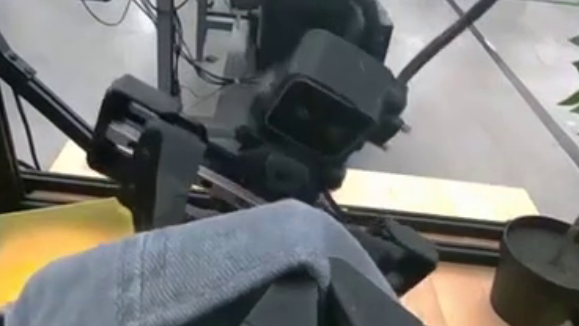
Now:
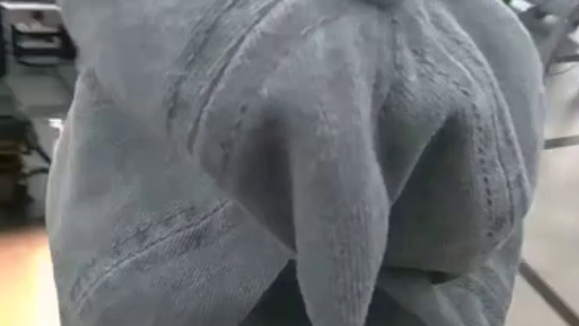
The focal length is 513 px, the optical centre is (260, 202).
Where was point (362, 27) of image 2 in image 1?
out of view
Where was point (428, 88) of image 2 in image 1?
out of view
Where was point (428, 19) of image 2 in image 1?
out of view
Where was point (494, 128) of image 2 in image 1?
out of view
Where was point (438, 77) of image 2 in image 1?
out of view
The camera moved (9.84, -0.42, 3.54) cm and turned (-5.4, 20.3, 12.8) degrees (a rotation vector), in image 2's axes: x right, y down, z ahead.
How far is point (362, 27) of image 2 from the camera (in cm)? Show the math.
In image 1: out of view, so can't triangulate
Depth ≈ 8.1 cm
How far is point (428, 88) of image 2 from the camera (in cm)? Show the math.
In image 1: out of view, so can't triangulate
Depth ≈ 8.1 cm
